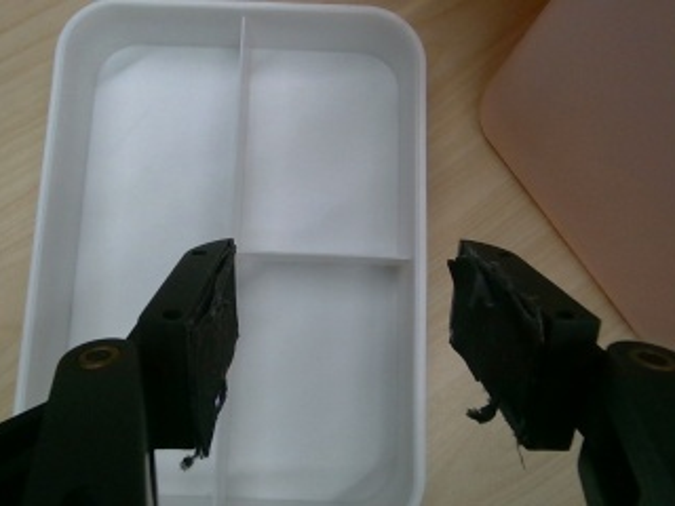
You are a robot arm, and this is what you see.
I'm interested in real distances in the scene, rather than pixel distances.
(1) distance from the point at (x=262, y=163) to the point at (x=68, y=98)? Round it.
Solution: That's roughly 9 centimeters.
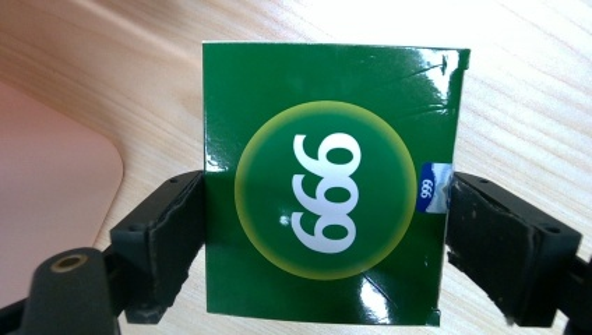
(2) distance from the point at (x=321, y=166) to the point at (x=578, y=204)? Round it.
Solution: That's roughly 17 centimeters.
